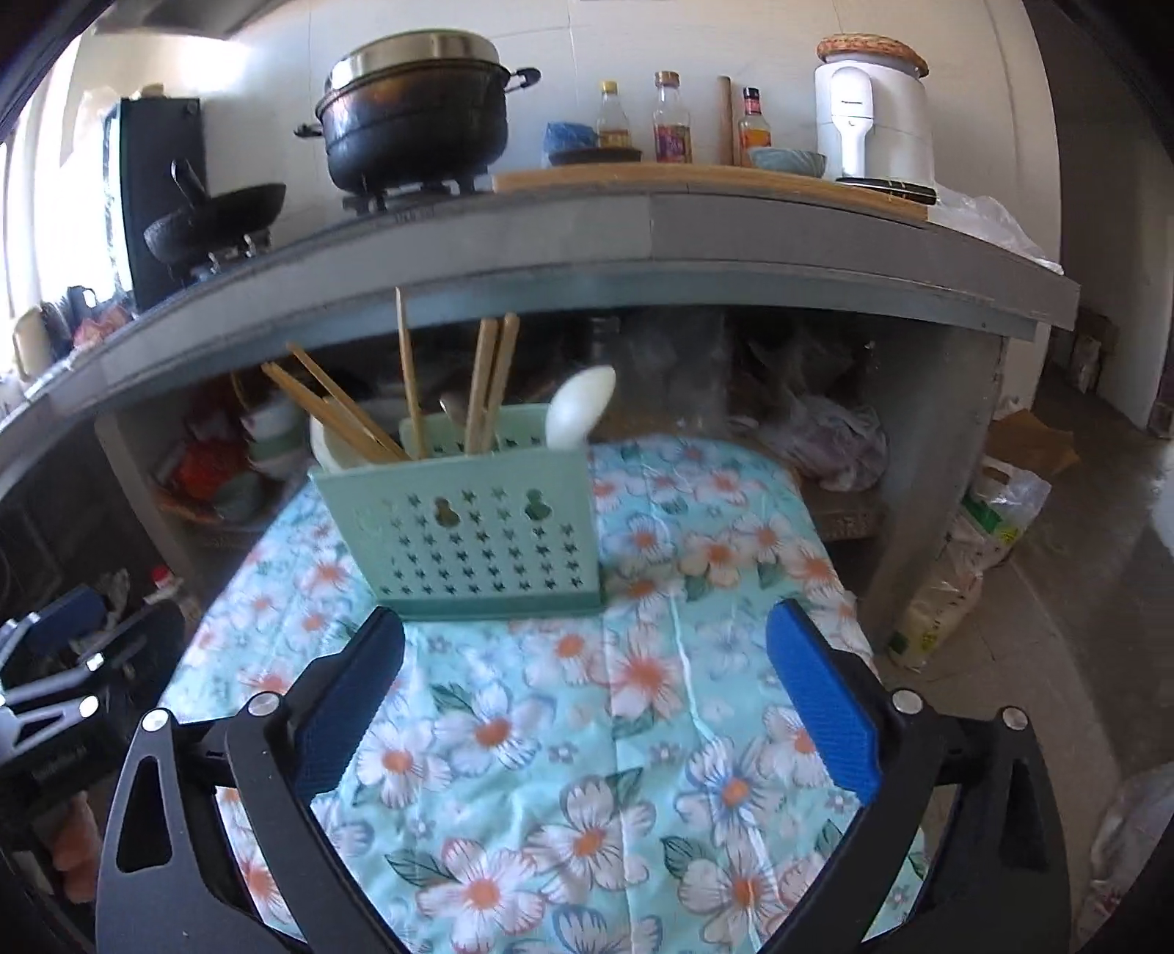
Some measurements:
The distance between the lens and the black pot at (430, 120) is 39.5 cm.
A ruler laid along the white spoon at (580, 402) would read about 5.6 cm.
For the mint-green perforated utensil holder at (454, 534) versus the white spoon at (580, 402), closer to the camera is the white spoon.
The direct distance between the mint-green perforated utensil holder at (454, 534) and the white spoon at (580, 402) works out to 11.9 cm.
